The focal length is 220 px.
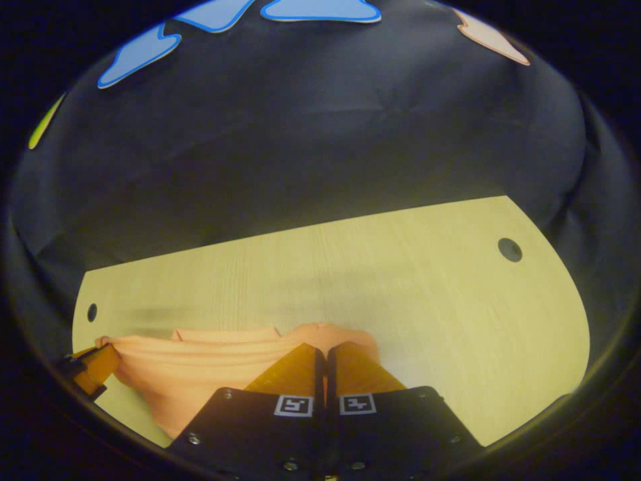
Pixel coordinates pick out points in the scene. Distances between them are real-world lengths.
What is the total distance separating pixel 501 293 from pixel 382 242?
21.5cm

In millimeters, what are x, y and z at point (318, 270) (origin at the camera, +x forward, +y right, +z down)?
(299, -3, 48)

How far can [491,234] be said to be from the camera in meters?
0.302

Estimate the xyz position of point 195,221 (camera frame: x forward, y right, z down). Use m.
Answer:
(0.308, -0.205, -0.037)

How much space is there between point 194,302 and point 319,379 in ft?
0.867

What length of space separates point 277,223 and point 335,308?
18.2 centimetres

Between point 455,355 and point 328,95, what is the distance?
1.243 ft

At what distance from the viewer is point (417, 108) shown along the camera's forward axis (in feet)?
0.710

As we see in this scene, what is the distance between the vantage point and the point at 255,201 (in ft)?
0.998

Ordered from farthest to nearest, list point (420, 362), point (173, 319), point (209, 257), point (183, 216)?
point (209, 257) > point (183, 216) > point (173, 319) > point (420, 362)

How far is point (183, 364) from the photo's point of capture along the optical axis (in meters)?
0.179

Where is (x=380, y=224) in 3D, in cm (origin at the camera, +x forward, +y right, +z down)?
(35.3, 10.2, -3.2)

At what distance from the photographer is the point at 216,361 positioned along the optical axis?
0.189 m

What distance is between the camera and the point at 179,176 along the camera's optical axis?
241 mm

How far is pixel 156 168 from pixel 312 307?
12.16 inches

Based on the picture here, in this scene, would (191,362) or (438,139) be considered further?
(438,139)

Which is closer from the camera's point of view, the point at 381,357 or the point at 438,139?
the point at 381,357

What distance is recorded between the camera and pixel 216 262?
32.6 cm

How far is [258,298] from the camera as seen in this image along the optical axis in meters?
0.271

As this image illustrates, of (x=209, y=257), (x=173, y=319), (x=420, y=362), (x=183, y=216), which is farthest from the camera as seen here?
(x=209, y=257)

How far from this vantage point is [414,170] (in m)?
0.300

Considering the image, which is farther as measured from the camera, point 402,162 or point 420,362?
point 402,162

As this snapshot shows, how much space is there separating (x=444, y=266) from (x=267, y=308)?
0.259 m
